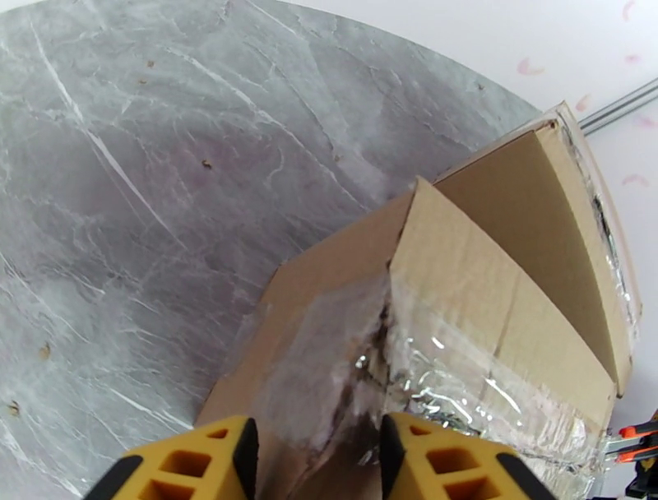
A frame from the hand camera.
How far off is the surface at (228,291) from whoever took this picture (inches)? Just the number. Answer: 9.3
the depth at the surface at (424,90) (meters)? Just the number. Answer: 0.390
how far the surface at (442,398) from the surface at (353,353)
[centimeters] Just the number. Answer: 3.3
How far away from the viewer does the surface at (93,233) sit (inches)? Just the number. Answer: 8.0
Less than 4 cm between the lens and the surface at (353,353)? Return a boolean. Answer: false
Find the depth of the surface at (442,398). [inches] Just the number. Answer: 3.7
